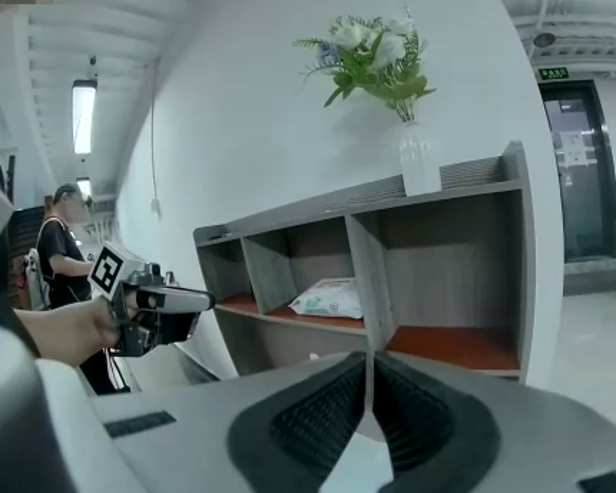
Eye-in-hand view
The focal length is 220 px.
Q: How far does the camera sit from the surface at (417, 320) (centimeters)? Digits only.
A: 41.7
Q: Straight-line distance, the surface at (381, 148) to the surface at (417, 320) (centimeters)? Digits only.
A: 38.1
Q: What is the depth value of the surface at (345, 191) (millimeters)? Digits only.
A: 467
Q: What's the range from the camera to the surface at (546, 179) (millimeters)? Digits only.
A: 210
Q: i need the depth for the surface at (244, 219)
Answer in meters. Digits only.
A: 0.743
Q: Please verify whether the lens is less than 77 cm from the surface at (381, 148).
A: yes
